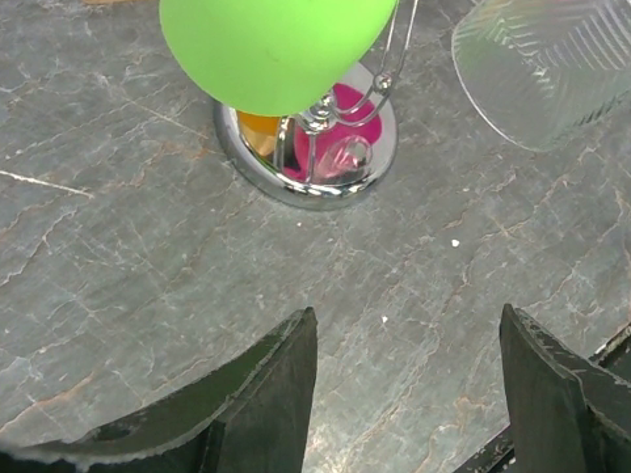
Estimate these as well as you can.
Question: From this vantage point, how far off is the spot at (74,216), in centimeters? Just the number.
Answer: 39.5

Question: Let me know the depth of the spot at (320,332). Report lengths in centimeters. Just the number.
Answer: 41.5

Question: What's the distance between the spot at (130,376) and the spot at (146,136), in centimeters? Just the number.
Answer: 16.7

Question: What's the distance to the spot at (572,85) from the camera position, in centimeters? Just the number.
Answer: 19.3

